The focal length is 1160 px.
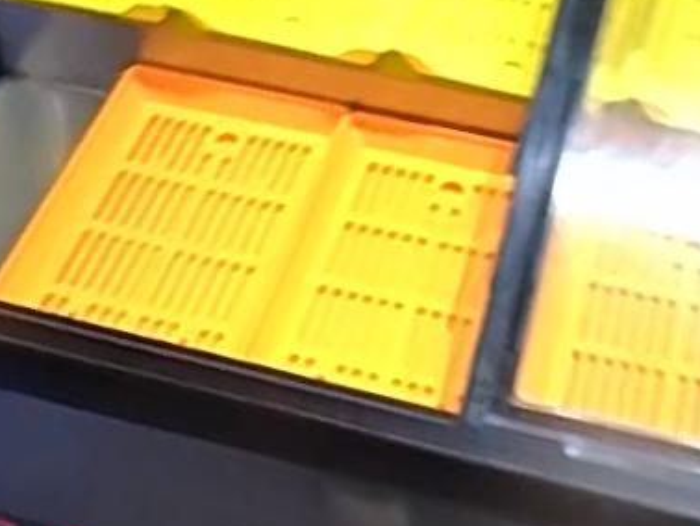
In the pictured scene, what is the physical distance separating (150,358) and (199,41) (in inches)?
14.76

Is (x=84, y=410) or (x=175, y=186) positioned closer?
(x=84, y=410)

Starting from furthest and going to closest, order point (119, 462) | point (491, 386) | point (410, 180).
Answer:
point (410, 180) > point (119, 462) > point (491, 386)

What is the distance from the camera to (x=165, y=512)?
0.919 metres

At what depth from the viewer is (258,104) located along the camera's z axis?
1057 mm

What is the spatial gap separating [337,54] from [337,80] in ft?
0.074

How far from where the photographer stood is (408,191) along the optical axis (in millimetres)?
1007

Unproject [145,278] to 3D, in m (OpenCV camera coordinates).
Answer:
(-0.167, 0.014, 0.963)

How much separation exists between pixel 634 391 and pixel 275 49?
1.389 feet

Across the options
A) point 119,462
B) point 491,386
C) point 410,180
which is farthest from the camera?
point 410,180

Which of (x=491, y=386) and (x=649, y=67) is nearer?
(x=491, y=386)

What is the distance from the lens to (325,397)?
0.755 meters

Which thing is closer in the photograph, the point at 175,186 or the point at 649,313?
the point at 649,313

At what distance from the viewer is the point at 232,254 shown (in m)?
0.979

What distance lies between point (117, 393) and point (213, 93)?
0.368 metres

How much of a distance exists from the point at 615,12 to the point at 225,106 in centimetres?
35.3

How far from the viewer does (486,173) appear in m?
1.012

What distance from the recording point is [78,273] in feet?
3.161

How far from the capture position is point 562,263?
3.109ft

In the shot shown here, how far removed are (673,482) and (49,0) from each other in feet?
2.261

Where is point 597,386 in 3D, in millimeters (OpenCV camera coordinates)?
(189, 94, 881)

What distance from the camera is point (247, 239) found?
38.79 inches

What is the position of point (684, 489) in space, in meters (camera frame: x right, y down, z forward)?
(0.207, 0.140, 0.704)
